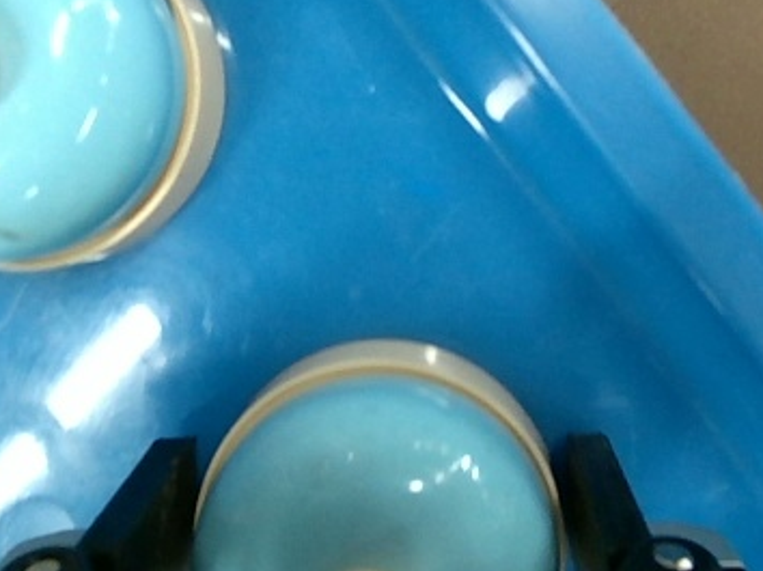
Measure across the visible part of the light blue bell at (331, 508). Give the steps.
Actual span ≈ 5.7 cm
Edge pixels: (197, 508), (561, 508)
Span in the image = 561 − 197 = 364 px
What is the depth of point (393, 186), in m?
0.15
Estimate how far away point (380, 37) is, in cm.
15.3
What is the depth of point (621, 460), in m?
0.15
